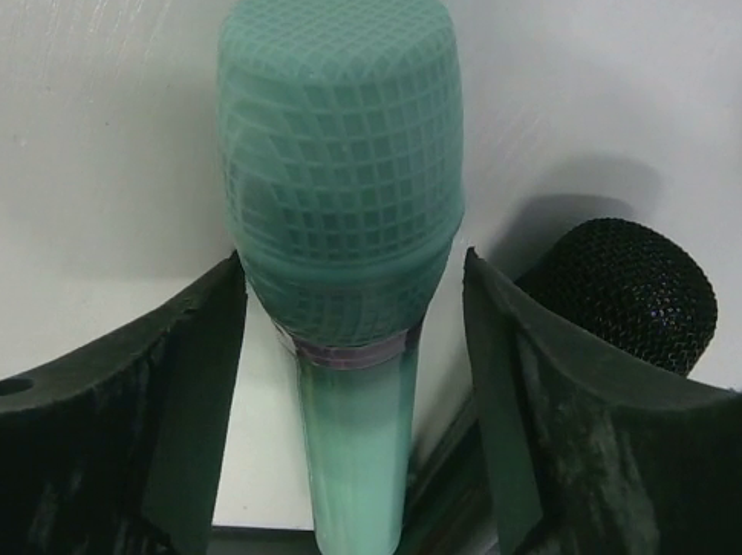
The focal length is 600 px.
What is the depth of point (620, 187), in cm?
16.2
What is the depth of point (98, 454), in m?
0.070
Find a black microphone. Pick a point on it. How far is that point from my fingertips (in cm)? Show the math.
Where the fingertips would meet: pixel (354, 270), depth ≈ 14.9 cm
Black microphone: pixel (614, 279), depth ≈ 14.1 cm
Forward = object depth − fingertip depth = 14.1 − 14.9 = -0.8 cm
Right of the fingertips ≈ 6.2 cm
Down from the fingertips ≈ 0.1 cm
Distance = √(forward² + right² + down²) = √((-0.8)² + 6.2² + 0.1²) = 6.3 cm
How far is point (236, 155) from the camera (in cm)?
9.5
